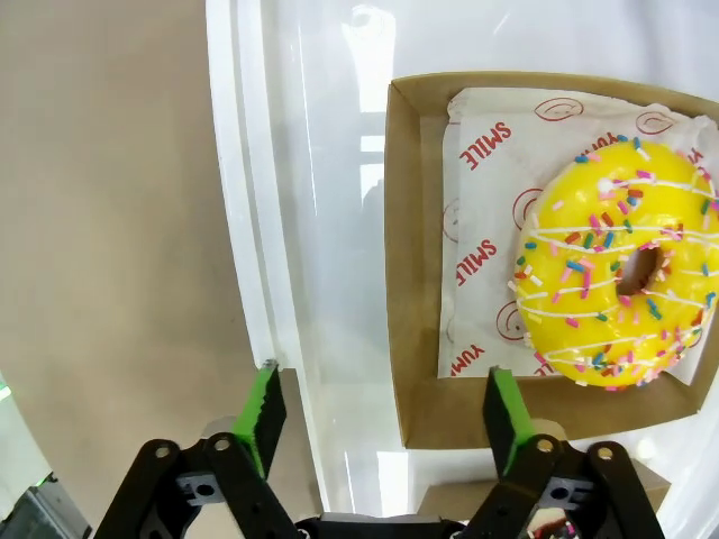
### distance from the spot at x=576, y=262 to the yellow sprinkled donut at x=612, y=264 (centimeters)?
1.3 cm

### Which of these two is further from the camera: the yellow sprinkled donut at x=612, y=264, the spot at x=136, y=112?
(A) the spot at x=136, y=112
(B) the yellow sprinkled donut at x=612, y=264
(A)

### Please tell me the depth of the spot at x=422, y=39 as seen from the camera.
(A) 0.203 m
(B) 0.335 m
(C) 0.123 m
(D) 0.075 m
(C)

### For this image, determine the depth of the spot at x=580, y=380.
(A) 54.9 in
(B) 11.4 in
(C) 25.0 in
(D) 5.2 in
(D)

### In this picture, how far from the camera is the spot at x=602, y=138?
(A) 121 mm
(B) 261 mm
(A)

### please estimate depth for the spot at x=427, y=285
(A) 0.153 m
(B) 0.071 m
(A)

